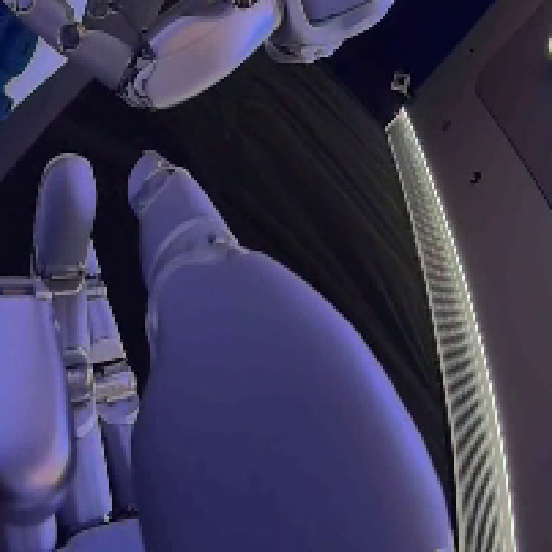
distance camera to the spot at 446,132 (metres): 2.34
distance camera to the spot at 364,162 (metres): 2.14
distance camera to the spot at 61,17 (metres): 0.15
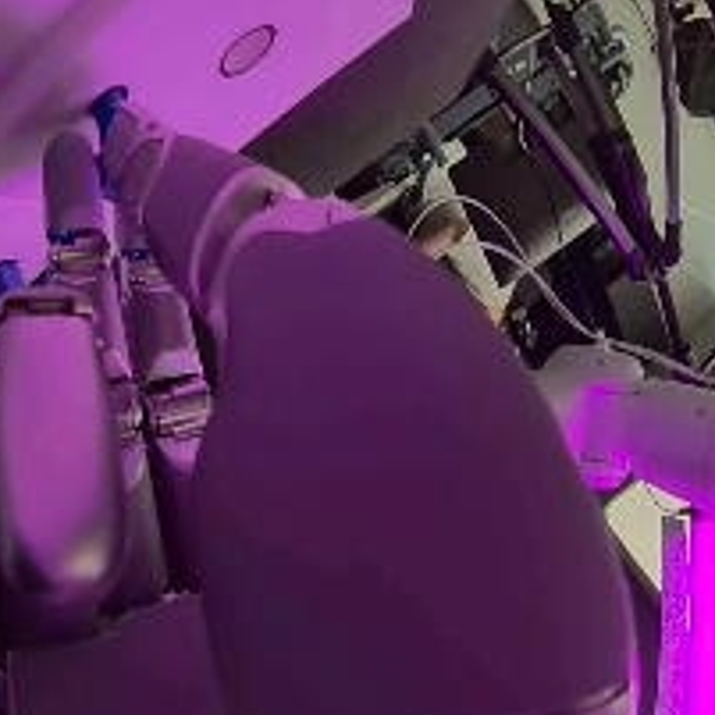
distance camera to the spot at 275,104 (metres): 0.21
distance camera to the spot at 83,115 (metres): 0.11
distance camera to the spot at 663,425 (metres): 0.44
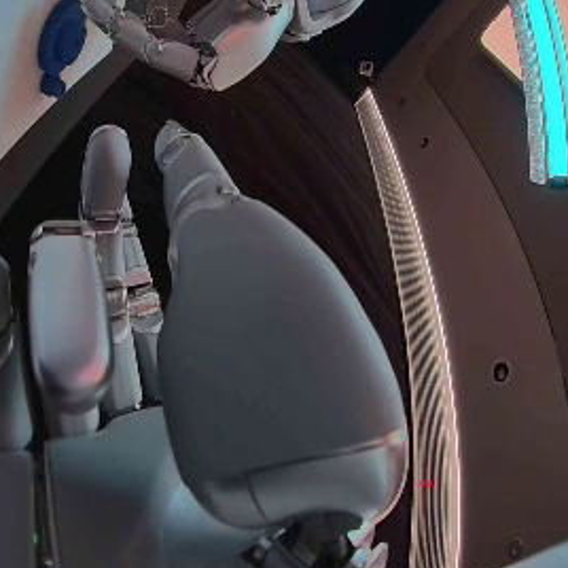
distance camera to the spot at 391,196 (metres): 2.14
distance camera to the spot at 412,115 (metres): 2.11
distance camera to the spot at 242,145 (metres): 1.07
